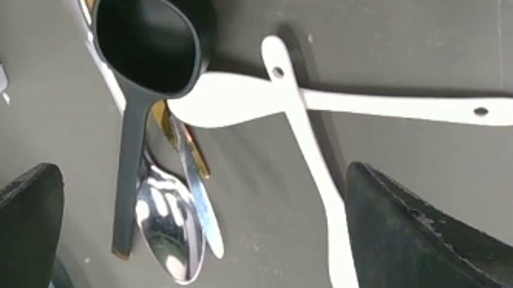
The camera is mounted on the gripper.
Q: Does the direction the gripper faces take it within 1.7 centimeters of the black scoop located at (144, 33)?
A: No.
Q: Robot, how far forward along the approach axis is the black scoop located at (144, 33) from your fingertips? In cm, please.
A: 8.4 centimeters.
